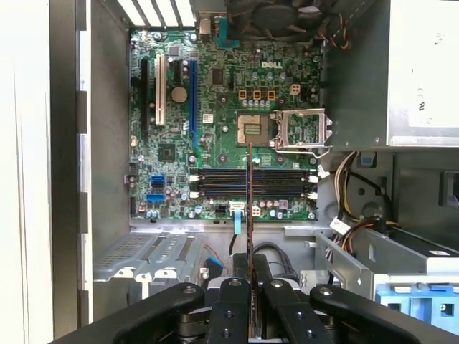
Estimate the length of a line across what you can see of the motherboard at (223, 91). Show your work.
Physical span ~ 24.6 cm
Opposite edges: (223, 18), (223, 219)
Span in pixels = 219 - 18 = 201 px
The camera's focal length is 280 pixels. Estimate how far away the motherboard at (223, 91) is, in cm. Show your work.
Depth = focal length * physical span / span in pixels = 280 * 24.6 / 201 = 34.3 cm
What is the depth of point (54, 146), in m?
0.209
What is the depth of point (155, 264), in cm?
25.8
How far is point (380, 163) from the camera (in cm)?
38.2
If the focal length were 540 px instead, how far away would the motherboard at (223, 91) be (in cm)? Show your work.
Depth = focal length * physical span / span in pixels = 540 * 24.6 / 201 = 66.1 cm
